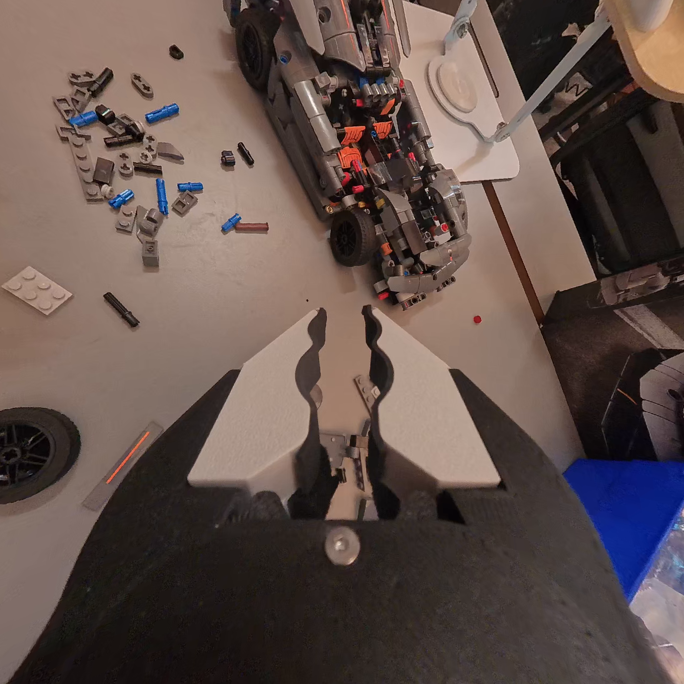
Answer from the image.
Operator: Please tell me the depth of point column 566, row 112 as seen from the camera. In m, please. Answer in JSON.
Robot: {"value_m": 1.461}
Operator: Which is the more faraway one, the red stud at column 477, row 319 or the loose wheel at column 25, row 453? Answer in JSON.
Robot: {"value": "red stud"}
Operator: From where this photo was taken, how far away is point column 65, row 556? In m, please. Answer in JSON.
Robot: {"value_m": 0.153}
